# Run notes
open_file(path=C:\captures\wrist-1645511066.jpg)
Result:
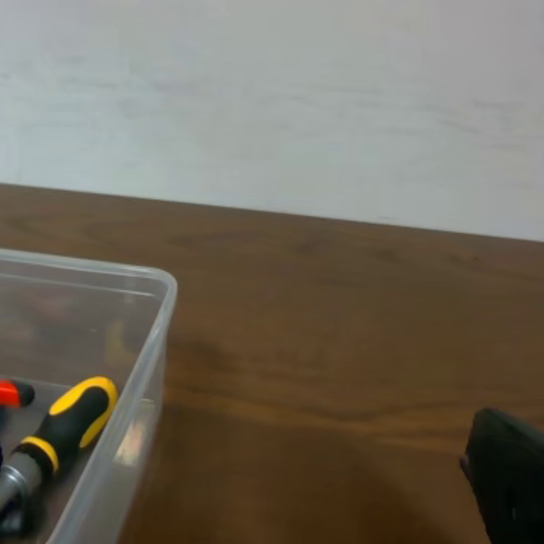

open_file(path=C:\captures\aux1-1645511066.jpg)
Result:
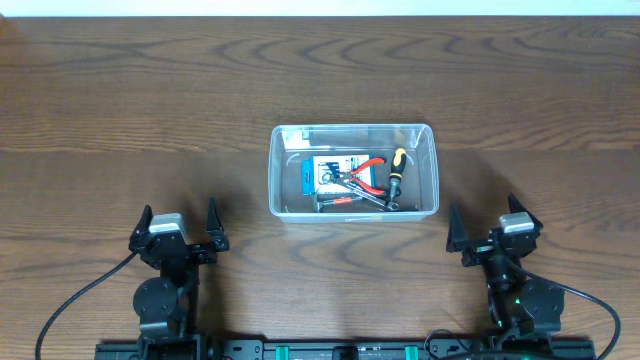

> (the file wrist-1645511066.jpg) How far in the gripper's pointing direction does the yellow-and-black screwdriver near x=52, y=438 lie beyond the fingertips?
0.131 m
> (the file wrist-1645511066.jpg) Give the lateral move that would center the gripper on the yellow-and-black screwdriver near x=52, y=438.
left: 0.097 m
